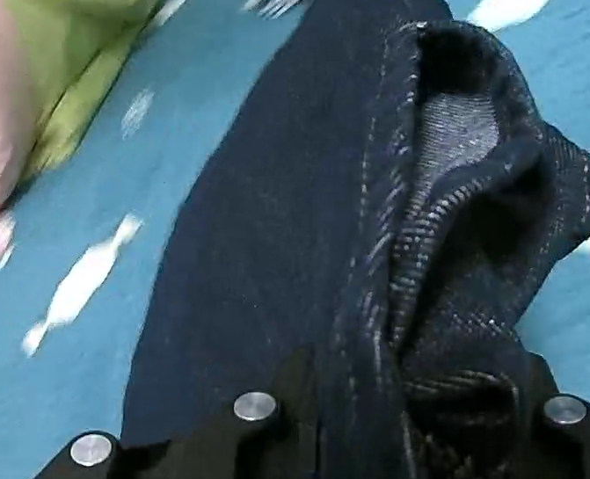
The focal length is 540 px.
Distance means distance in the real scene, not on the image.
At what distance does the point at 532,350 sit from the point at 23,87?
28.73 inches

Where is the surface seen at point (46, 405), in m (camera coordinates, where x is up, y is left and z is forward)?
(-0.158, 0.239, 0.454)

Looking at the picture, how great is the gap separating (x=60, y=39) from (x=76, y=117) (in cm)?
12.3

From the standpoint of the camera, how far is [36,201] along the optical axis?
27.83 inches

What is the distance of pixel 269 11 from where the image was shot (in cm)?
66.4

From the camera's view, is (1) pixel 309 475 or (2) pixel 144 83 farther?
(2) pixel 144 83

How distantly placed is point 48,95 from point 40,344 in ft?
1.324

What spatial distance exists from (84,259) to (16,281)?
142mm

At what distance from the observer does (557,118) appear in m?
0.331

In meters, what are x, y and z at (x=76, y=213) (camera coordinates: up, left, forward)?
(0.025, 0.268, 0.618)

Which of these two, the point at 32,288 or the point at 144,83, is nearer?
the point at 32,288

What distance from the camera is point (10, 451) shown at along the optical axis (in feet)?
1.462

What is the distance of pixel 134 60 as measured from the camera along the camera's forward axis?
825 millimetres

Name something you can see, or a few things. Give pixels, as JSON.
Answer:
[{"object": "dark denim garment", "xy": [313, 160]}]

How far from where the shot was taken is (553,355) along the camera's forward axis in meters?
0.250

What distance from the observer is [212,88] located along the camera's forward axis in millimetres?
612

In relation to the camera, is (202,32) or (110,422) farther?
(202,32)

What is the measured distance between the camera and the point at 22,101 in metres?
0.694
